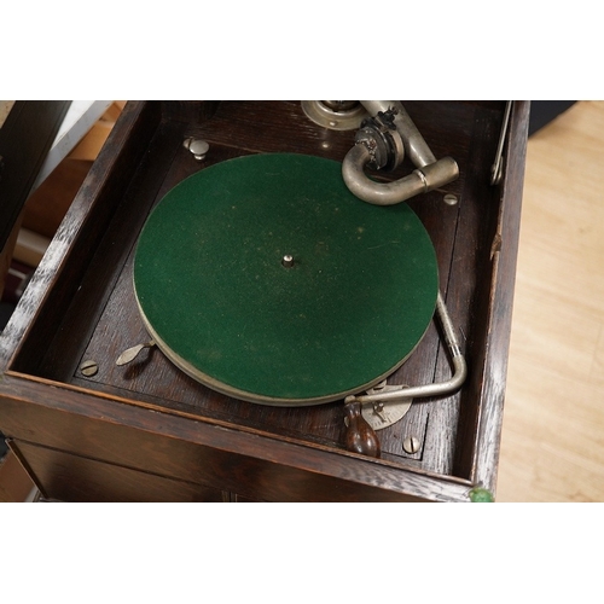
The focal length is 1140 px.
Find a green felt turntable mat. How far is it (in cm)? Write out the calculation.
Position in the image: (274, 301)
Edge pixels: (137, 255), (434, 306)
Size in pixels = sqrt((434 - 137)^2 + (306 - 255)^2) = 301 px
True size: about 29.5 cm
Distance from the camera = focal length * true size / size in pixels = 1140 * 29.5 / 301 = 111.7 cm
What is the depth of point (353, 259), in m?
1.14
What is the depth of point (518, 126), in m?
1.22
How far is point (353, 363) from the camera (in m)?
1.06
